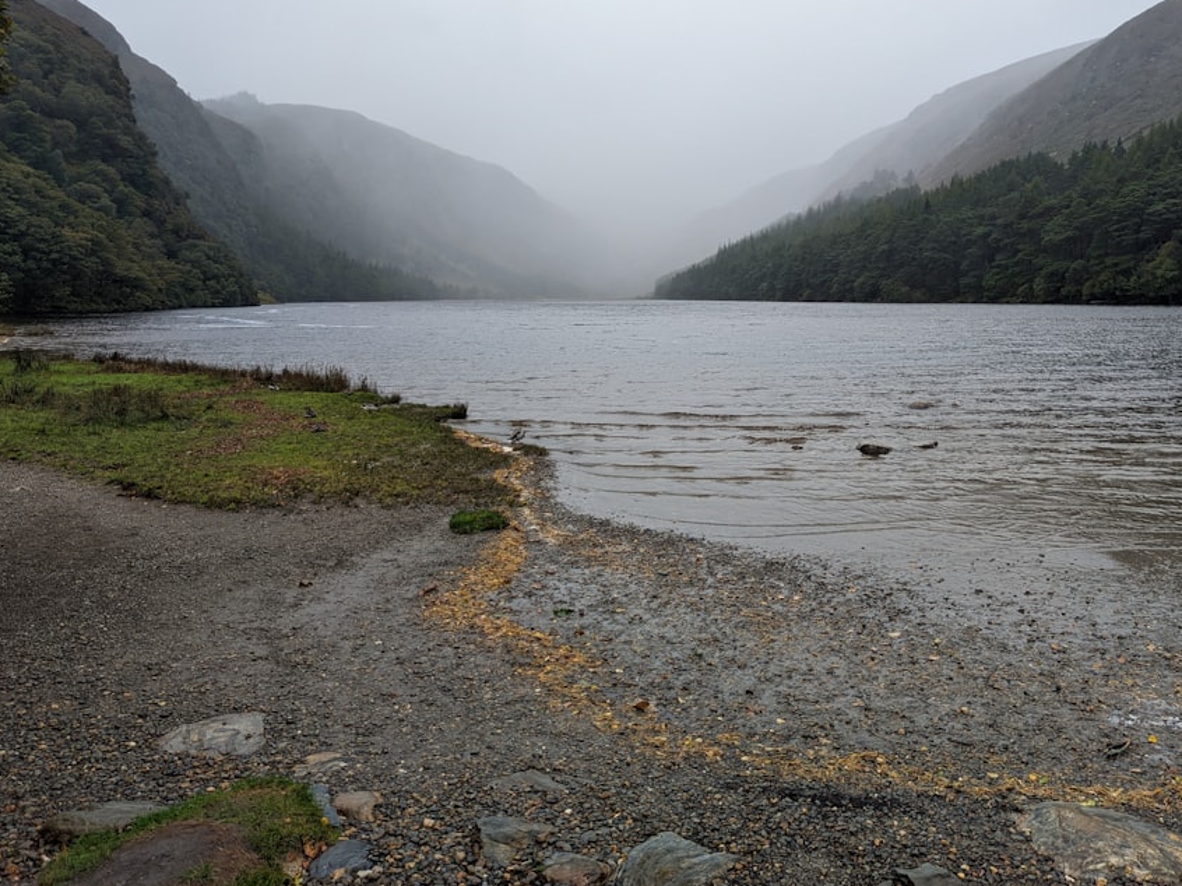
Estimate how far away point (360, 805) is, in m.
6.246
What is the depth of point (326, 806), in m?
6.207
